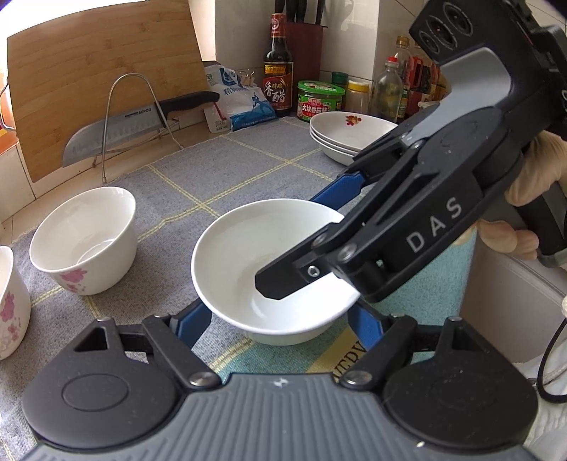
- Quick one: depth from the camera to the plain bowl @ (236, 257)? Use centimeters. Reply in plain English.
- The camera is separated from the plain bowl @ (236, 257) by 18.5 centimeters.
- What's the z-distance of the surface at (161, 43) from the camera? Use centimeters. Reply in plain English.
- The surface at (161, 43) sits 33.9 centimeters from the camera.
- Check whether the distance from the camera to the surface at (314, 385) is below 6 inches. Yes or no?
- yes
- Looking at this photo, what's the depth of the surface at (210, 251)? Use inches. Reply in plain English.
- The surface at (210, 251) lies at roughly 6.7 inches from the camera.
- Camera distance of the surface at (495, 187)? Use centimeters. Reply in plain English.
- Relative to the camera, the surface at (495, 187) sits at a depth of 6.3 centimeters.
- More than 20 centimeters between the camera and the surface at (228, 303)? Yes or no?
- no
